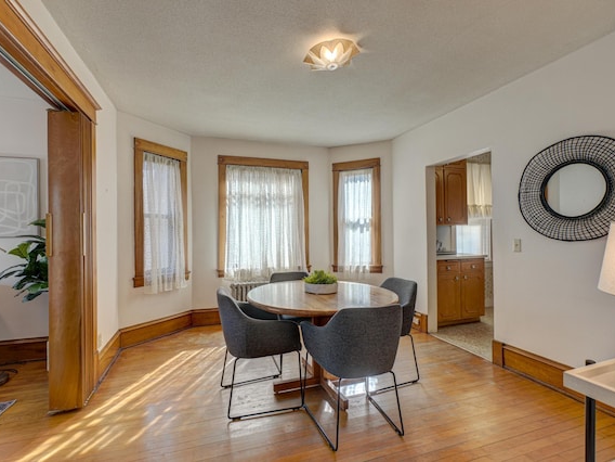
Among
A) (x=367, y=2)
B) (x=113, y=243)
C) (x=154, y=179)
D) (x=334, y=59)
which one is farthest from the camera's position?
(x=154, y=179)

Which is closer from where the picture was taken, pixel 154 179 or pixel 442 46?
pixel 442 46

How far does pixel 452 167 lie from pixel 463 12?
2.78 meters

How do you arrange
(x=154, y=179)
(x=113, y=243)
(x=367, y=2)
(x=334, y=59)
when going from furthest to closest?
(x=154, y=179) > (x=113, y=243) > (x=334, y=59) > (x=367, y=2)

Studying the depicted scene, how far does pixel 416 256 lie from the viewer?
404cm

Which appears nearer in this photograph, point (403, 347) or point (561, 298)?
point (561, 298)

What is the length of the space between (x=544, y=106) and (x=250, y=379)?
3295 mm

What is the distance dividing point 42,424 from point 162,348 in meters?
1.35

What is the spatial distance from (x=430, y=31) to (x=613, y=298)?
216 centimetres

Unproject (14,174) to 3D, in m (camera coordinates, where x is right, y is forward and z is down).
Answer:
(-2.81, 2.91, -0.54)

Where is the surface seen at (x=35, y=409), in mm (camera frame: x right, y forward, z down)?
(-1957, 2187, 1279)

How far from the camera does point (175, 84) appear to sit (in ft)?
8.89

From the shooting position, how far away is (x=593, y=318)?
7.42ft

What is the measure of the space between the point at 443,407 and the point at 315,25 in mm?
2720

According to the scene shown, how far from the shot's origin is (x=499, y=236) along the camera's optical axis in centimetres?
298

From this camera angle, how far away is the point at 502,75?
266 centimetres

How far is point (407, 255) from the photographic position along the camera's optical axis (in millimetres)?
4192

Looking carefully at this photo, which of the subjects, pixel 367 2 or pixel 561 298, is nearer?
pixel 367 2

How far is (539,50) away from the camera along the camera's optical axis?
2.30m

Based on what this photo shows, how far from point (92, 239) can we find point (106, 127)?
1.19 meters

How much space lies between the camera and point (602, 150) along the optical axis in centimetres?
219

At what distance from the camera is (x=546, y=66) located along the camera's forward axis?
2.52 m

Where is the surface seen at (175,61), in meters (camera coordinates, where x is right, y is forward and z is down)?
(-1.00, 2.34, -1.28)
